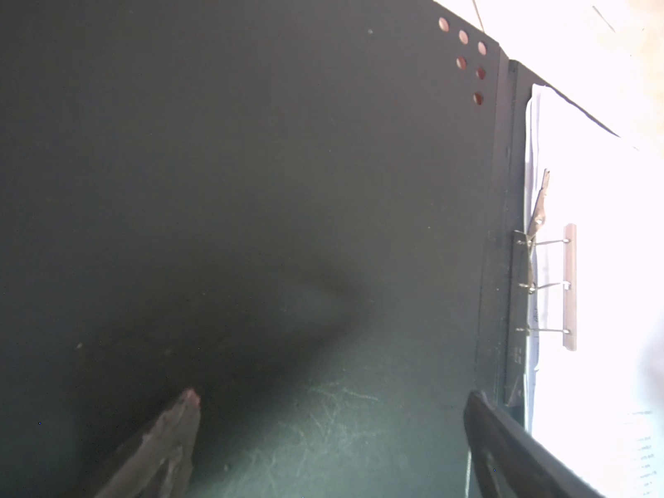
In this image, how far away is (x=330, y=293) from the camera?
0.369 feet

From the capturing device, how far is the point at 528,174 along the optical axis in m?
0.169

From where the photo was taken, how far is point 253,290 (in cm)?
10.0

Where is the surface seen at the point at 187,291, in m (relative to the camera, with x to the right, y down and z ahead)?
(-0.048, 0.013, 0.091)

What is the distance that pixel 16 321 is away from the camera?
0.242ft

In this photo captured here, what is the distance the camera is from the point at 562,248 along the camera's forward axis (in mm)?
173

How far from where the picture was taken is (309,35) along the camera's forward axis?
0.377 feet

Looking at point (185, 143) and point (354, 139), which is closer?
point (185, 143)

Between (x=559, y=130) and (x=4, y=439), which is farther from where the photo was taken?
(x=559, y=130)

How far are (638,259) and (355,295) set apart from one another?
0.247m

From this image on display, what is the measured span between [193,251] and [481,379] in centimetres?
14.8

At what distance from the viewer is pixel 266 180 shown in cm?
10.5

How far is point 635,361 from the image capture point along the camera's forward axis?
21.1cm

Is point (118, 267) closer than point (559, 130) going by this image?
Yes

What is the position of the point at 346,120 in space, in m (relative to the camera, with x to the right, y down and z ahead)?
(0.006, -0.052, 0.120)

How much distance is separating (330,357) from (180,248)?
0.066m

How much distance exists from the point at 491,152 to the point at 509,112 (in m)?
0.030

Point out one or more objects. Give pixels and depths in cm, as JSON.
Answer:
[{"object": "metal clip", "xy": [544, 285], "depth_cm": 16.6}]
